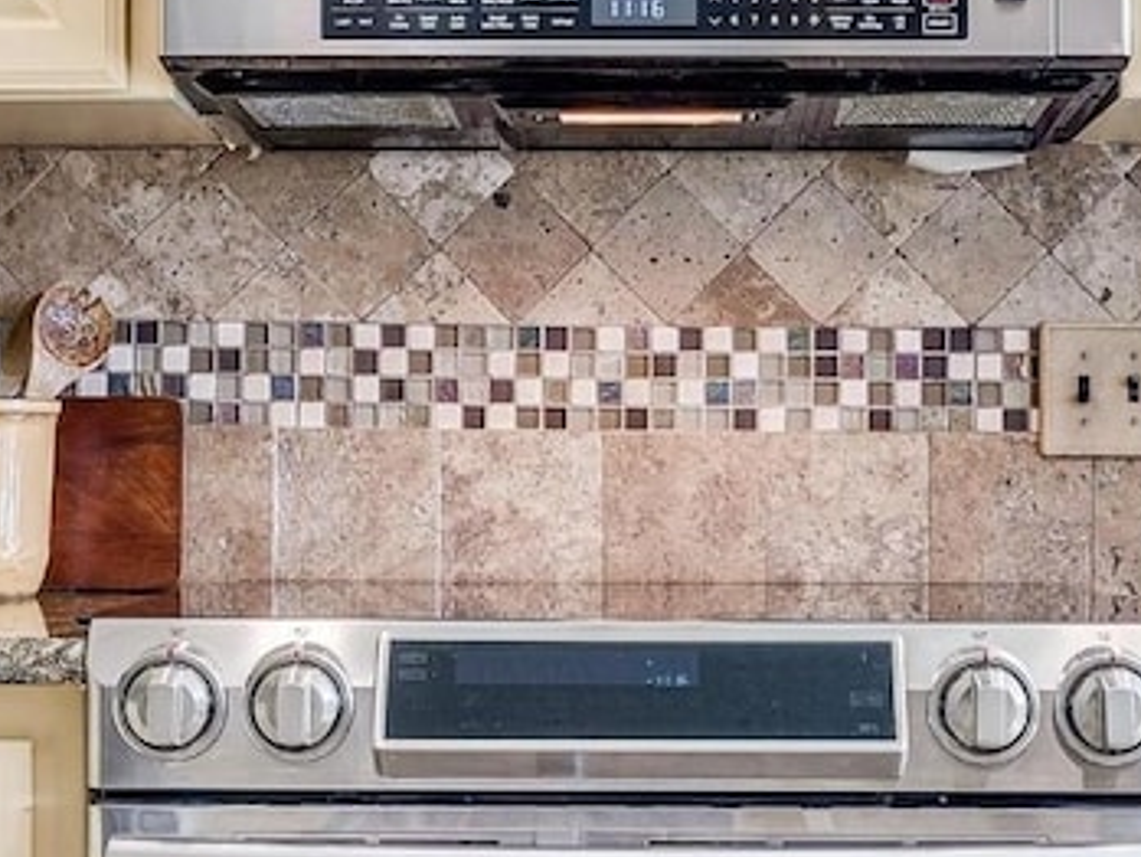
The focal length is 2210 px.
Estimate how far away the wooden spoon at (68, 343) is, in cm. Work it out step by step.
Opposite edges: (59, 282), (58, 402)
Physical size across the line of sight ≈ 11.8 cm
Apparent size = sqrt((59 - 58)^2 + (402 - 282)^2) = 120 px
Depth = focal length * physical size / apparent size = 2210 * 11.8 / 120 = 217.3 cm
